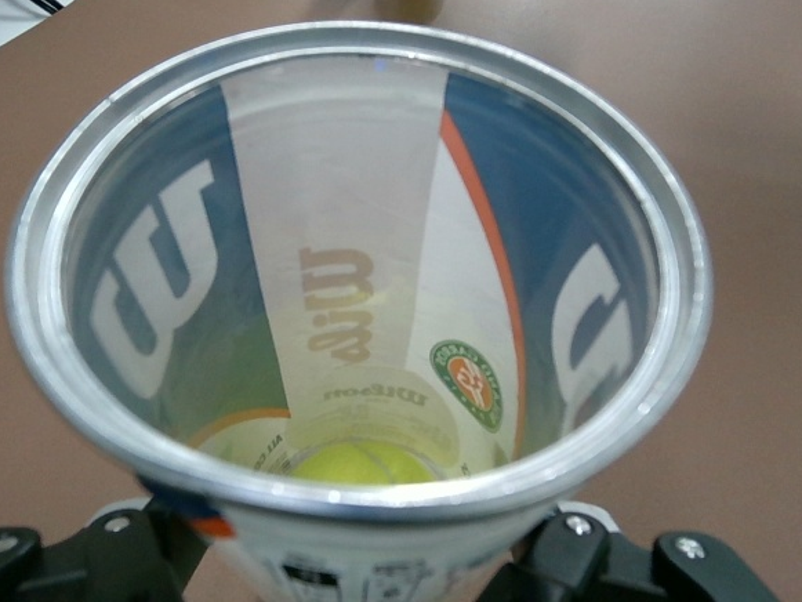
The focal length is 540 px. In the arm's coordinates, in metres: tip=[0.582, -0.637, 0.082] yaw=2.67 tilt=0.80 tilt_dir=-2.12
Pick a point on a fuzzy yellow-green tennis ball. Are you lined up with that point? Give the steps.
Fuzzy yellow-green tennis ball: pixel (351, 463)
Where the gripper would land if it went straight down: (358, 547)
Error right in the picture ≈ -0.004 m
Error up in the picture ≈ 0.026 m
Picture right, in the arm's axes = (cos(yaw), sin(yaw)) = (cos(2.67), sin(2.67)) = (-0.891, 0.454)
Picture up, in the arm's axes = (-sin(yaw), cos(yaw)) = (-0.454, -0.891)
Move = error right · picture right + error up · picture up = -0.004 · (-0.891, 0.454) + 0.026 · (-0.454, -0.891) = (-0.008, -0.025) m
Target = tip + move = (0.582, -0.637) + (-0.008, -0.025) = (0.574, -0.662) m
Distance to move = √((-0.008)² + (-0.025)²) = 0.026 m
Lined up (within 0.02 m)? 0.026 ≥ 0.02, so no
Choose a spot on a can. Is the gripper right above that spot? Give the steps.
Can: pixel (323, 246)
Where the gripper would land if it went straight down: (358, 547)
Error right in the picture ≈ -0.015 m
Error up in the picture ≈ 0.056 m
Picture right, in the arm's axes = (cos(yaw), sin(yaw)) = (cos(2.67), sin(2.67)) = (-0.891, 0.454)
Picture up, in the arm's axes = (-sin(yaw), cos(yaw)) = (-0.454, -0.891)
Move = error right · picture right + error up · picture up = -0.015 · (-0.891, 0.454) + 0.056 · (-0.454, -0.891) = (-0.012, -0.057) m
Target = tip + move = (0.582, -0.637) + (-0.012, -0.057) = (0.570, -0.694) m
Distance to move = √((-0.012)² + (-0.057)²) = 0.058 m
Lined up (within 0.02 m)? 0.058 ≥ 0.02, so no
